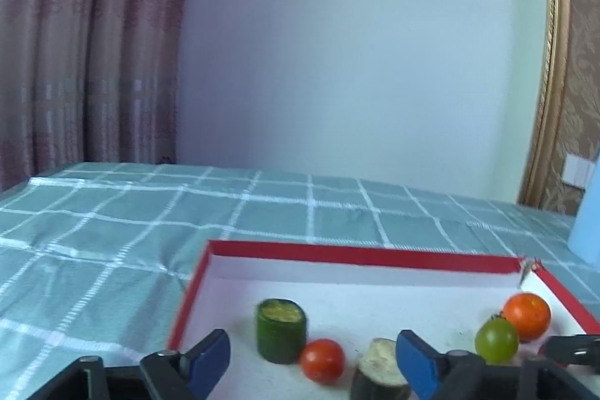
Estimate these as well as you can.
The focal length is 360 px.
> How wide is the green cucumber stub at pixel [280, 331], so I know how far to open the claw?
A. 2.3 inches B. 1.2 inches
B. 1.2 inches
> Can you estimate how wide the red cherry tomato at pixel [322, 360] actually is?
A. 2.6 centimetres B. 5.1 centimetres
A. 2.6 centimetres
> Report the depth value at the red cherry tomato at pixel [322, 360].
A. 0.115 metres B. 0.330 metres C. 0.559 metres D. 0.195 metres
D. 0.195 metres
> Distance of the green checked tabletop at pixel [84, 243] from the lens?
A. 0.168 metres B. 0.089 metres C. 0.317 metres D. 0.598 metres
C. 0.317 metres
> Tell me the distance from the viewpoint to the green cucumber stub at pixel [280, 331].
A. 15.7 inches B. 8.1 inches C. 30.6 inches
B. 8.1 inches
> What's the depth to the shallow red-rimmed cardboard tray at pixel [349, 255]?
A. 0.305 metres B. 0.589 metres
A. 0.305 metres
